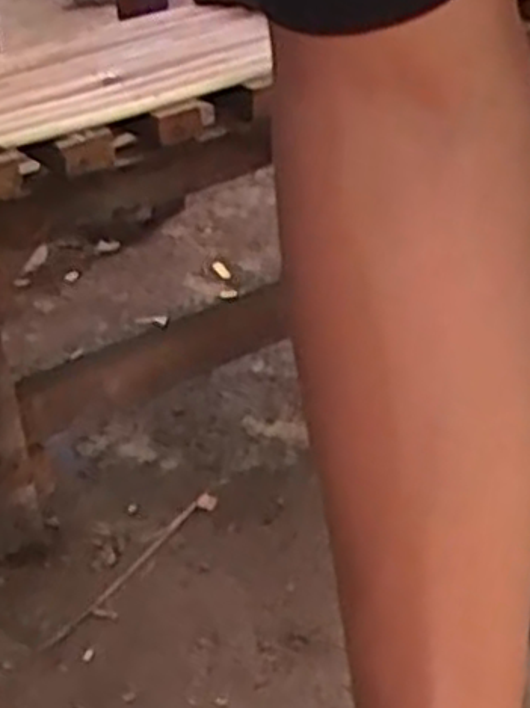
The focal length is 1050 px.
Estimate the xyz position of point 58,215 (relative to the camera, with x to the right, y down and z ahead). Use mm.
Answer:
(-212, -143, 1069)

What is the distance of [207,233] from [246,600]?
2.806 ft

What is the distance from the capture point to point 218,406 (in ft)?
4.629

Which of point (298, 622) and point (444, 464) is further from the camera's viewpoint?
point (298, 622)

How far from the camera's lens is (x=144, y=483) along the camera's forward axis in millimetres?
1280

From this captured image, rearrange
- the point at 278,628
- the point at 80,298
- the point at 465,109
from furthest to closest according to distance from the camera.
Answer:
the point at 80,298 → the point at 278,628 → the point at 465,109

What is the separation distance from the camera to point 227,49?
1.225 meters

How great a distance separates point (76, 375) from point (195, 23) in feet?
1.604

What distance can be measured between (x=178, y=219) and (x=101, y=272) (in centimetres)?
19.9

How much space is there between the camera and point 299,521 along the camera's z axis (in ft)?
3.987

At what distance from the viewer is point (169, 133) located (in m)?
1.102

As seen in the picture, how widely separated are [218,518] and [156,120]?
460 mm

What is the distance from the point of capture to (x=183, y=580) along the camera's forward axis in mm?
1141

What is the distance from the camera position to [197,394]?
1.417 m

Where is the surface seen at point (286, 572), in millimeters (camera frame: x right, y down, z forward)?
(22, 238, 1145)

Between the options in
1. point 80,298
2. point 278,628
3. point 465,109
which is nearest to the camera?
point 465,109

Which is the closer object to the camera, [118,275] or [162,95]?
[162,95]

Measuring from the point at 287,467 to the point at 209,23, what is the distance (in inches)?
22.09

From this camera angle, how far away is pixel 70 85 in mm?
1161

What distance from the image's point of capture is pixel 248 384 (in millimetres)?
1450

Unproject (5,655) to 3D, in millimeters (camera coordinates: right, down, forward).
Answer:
(-266, 311, 1053)

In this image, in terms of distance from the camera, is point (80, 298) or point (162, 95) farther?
point (80, 298)

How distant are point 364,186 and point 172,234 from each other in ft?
5.100
